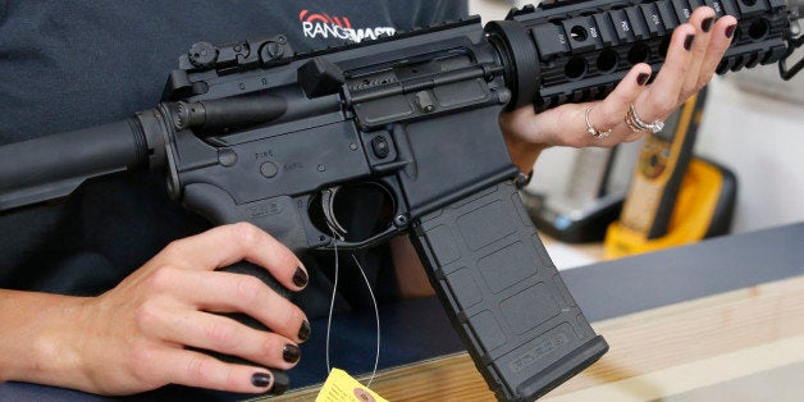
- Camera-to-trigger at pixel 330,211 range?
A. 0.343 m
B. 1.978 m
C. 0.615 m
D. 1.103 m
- C
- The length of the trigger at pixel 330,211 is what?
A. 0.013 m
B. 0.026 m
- B
